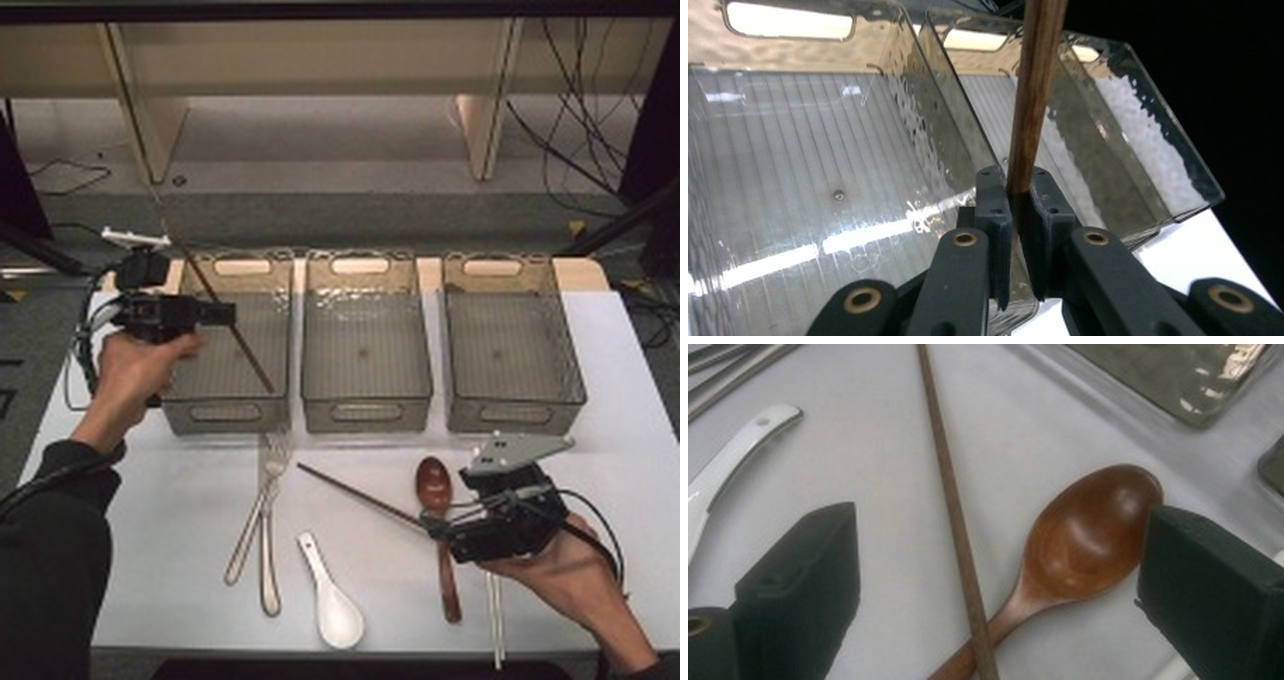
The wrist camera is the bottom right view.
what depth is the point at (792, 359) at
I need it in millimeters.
Approx. 235 mm
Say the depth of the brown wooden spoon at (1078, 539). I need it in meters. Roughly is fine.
Approx. 0.17 m
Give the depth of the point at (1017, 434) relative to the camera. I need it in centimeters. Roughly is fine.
Approx. 21 cm
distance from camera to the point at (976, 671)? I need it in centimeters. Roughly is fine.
Approx. 16 cm
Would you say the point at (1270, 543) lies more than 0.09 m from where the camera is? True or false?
True
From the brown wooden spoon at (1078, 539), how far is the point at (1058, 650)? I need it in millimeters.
Approx. 42 mm
